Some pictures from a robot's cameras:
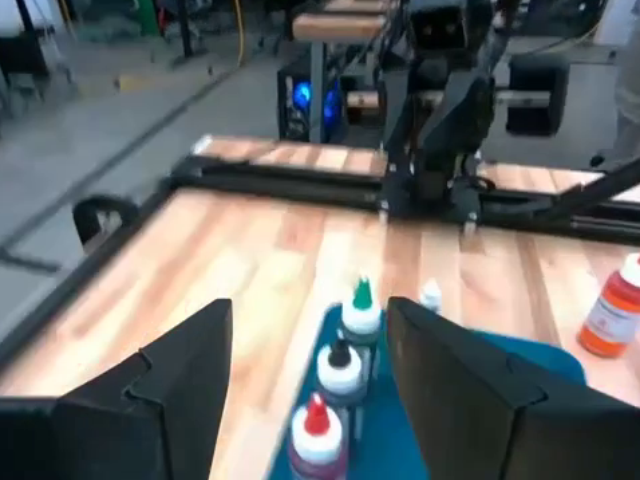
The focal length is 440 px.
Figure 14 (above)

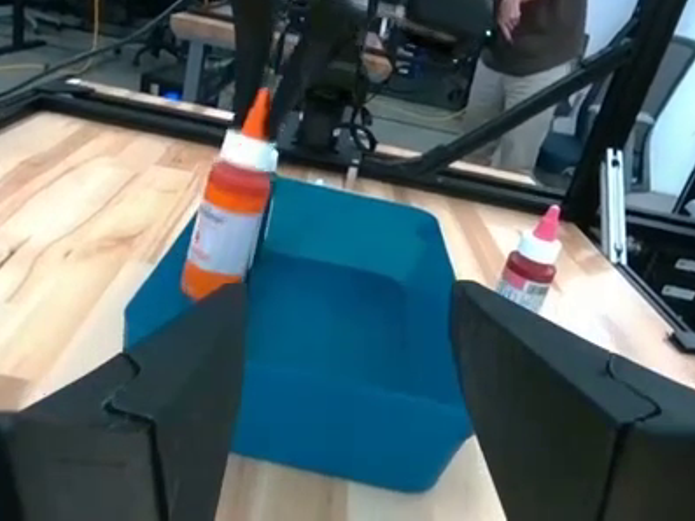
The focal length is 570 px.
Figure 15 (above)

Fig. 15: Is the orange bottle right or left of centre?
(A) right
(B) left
B
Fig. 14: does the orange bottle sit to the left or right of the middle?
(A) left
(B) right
B
